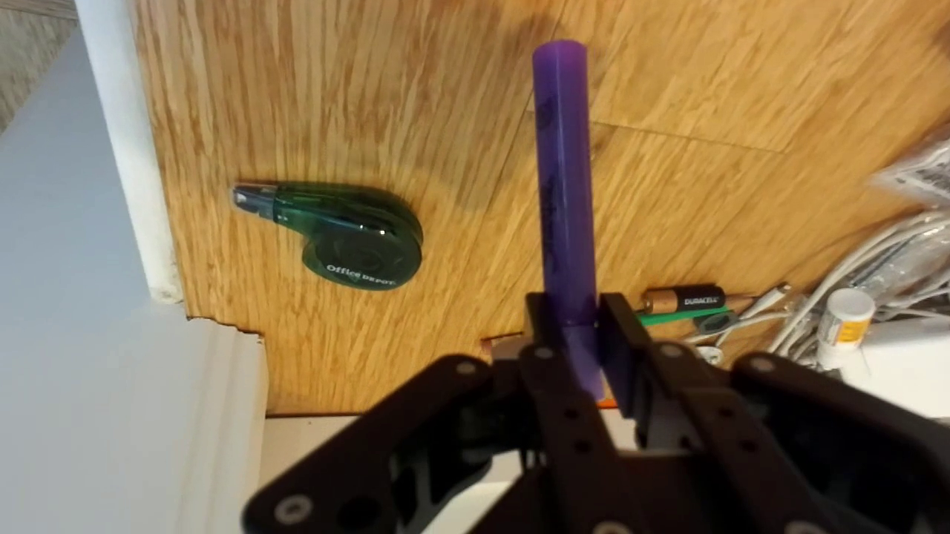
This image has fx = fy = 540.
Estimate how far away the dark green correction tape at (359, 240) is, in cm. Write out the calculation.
Physical size ≈ 4.4 cm
Opposite edges: (321, 276), (331, 183)
Size in the image = √((331 − 321)² + (276 − 183)²) = 94 px
Depth = focal length × physical size ÷ size in the image = 540 × 4.4 ÷ 94 = 25.3 cm
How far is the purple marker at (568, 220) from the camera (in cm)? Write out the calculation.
Physical size ≈ 1.5 cm
Opposite edges: (541, 222), (592, 219)
Size in the image = √((592 − 541)² + (222 − 219)²) = 51 px
Depth = focal length × physical size ÷ size in the image = 540 × 1.5 ÷ 51 = 15.9 cm
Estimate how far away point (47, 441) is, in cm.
23.5
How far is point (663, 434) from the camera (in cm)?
11.0
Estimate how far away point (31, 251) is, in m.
0.293
